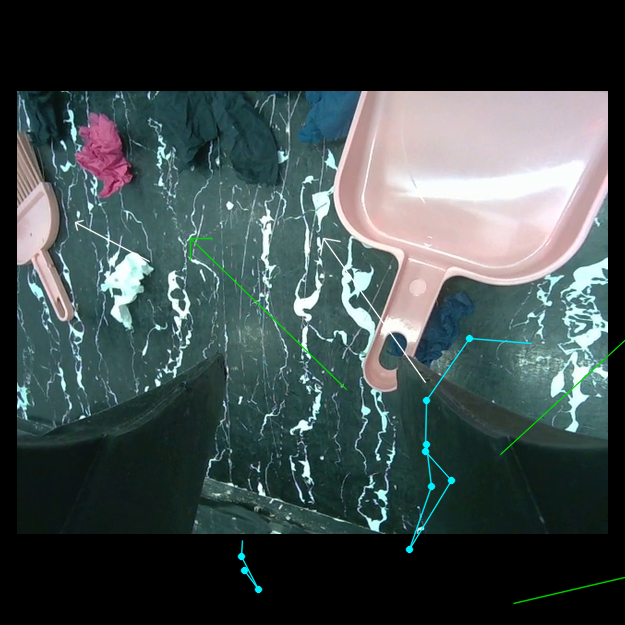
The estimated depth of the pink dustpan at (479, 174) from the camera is 21.4 centimeters.
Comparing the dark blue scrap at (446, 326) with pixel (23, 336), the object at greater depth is pixel (23, 336).
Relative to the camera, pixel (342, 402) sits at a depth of 28.0 centimeters.
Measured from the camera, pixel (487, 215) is 21.6 centimeters away.
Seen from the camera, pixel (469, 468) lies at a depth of 7.8 centimeters.
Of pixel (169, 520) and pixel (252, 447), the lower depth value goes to pixel (169, 520).
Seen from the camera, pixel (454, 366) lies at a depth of 24.1 centimeters.
